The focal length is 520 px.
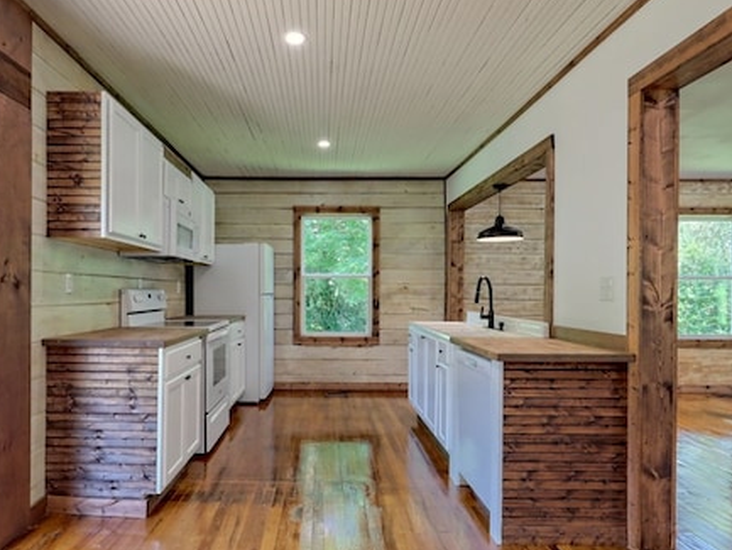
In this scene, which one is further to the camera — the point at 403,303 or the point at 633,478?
the point at 403,303

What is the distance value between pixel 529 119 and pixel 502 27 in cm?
117

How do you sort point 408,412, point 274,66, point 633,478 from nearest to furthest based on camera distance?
point 633,478
point 274,66
point 408,412

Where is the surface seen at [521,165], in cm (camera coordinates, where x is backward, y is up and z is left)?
(-409, 82, -116)

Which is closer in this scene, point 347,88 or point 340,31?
point 340,31

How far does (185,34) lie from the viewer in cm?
282

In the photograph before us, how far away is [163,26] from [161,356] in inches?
67.9

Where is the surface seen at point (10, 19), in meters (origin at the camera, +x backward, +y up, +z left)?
(-2.38, 1.19, 1.65)

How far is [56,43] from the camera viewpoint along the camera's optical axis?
2810 mm

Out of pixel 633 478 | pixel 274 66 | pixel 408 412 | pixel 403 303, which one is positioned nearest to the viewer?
pixel 633 478

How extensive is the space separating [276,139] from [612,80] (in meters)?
2.84

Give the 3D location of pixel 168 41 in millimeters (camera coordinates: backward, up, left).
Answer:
(-2887, 1286, 1100)

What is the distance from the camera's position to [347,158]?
5.48 m

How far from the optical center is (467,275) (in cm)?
643

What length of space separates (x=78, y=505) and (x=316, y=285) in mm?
3934

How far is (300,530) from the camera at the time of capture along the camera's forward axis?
2.53 metres

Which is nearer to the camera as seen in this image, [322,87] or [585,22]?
[585,22]

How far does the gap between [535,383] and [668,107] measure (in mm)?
1417

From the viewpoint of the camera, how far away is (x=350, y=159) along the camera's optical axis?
555cm

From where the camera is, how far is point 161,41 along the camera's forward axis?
2886mm

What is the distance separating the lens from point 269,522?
103 inches

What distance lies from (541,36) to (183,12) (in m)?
1.88

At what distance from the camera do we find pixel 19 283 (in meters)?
2.38
